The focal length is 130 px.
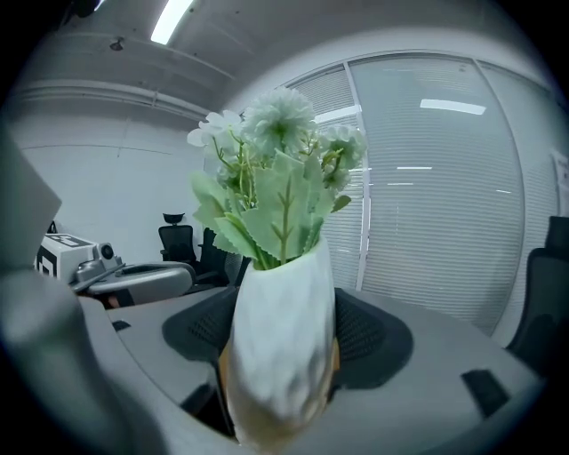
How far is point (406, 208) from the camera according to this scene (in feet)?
1.797

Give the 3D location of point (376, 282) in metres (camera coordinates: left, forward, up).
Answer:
(-0.523, 0.650, -0.332)

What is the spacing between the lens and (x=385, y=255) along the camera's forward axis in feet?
2.045

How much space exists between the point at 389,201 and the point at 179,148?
9.039 ft

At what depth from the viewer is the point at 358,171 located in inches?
26.94

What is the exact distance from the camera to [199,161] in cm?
193.8

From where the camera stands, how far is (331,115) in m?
0.735

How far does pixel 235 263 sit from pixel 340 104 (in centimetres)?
172.3

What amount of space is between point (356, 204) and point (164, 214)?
240.1 centimetres

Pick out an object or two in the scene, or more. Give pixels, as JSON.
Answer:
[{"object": "small white vase", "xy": [283, 347]}]

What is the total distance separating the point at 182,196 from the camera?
1.804 m

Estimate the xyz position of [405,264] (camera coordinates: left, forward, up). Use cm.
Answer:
(-64.0, 55.6, -21.3)

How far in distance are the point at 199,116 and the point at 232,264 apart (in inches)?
91.30

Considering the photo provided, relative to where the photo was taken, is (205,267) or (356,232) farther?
(205,267)

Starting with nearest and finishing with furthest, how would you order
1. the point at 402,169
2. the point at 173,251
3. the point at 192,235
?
the point at 402,169
the point at 173,251
the point at 192,235

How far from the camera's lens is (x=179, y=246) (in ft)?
5.446

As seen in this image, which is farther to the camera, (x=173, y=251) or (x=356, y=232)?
(x=173, y=251)

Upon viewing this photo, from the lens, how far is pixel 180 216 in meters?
1.813
